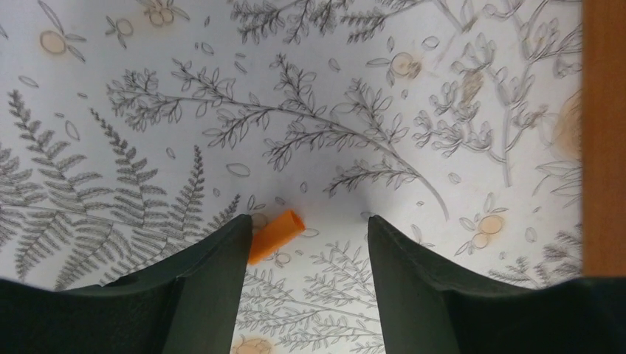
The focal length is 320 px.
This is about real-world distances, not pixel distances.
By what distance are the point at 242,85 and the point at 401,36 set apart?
68 mm

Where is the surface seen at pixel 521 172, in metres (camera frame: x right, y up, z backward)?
(0.101, 0.004, -0.153)

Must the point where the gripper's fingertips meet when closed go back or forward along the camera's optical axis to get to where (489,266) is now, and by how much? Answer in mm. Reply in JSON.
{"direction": "forward", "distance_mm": 23}

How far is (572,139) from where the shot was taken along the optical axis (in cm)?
14.9

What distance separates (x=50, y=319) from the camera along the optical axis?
0.040 metres

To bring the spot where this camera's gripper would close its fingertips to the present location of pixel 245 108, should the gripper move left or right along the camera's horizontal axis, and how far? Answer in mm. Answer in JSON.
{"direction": "left", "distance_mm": 26}

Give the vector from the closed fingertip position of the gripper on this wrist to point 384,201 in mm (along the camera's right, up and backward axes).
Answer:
(37, 9, -5)

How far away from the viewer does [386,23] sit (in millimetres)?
125

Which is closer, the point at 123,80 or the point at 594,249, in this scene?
the point at 123,80

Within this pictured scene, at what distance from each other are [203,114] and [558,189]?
0.174 m

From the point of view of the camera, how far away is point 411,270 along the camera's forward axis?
8.3 cm

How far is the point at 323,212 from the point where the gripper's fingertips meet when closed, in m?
0.009

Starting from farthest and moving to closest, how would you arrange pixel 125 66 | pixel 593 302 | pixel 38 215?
pixel 38 215
pixel 125 66
pixel 593 302

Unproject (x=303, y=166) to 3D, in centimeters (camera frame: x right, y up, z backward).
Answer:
(-0.5, 0.6, -14.5)

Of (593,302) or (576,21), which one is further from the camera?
(576,21)

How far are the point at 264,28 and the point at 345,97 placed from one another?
0.042 meters

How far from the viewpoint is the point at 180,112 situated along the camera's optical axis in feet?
0.435

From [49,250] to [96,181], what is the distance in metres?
0.047

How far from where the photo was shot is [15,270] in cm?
15.5

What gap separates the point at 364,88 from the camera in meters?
0.134

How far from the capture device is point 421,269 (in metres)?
0.084

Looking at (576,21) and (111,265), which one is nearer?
(576,21)

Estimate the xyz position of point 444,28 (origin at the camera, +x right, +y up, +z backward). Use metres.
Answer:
(0.052, 0.061, -0.128)

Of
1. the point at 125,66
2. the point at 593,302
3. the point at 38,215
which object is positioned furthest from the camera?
the point at 38,215

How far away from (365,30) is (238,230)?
0.306 feet

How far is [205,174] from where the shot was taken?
0.470ft

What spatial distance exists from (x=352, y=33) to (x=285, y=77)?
3.2 cm
